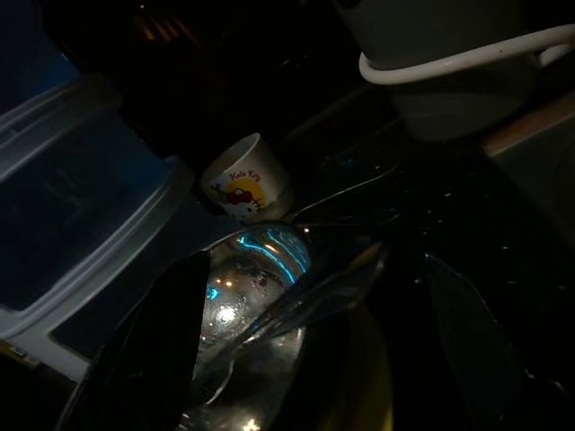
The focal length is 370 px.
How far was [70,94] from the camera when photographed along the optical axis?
28.2 cm

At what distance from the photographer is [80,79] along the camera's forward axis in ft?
0.979

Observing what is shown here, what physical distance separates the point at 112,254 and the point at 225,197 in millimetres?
136

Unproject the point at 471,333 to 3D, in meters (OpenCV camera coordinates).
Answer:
(0.041, 0.028, 0.080)

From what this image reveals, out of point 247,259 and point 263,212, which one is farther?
point 263,212

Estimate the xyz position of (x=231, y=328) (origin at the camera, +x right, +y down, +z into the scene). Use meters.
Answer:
(-0.032, 0.067, 0.202)

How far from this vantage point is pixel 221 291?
0.724ft

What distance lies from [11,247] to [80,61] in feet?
0.755

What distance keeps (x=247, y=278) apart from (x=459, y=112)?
0.667 feet

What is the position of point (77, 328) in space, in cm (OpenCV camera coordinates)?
(-17.2, 9.8, 29.3)

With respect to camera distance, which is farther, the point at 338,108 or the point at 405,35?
the point at 338,108

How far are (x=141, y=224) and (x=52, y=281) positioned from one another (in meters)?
0.090

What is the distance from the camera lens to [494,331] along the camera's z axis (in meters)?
0.076

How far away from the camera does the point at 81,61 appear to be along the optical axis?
404mm

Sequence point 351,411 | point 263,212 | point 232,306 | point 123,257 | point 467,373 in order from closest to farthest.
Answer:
point 467,373 < point 351,411 < point 232,306 < point 123,257 < point 263,212

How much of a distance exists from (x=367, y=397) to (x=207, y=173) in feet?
0.951

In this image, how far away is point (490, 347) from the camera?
0.075 m

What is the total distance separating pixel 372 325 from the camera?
0.595 ft

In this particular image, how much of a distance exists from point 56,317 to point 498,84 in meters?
0.368

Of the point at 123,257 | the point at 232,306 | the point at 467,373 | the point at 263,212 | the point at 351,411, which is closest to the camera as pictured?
the point at 467,373

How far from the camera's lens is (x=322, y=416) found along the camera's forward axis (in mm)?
148

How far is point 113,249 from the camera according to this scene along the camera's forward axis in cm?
27.1

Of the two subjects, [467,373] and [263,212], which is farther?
[263,212]
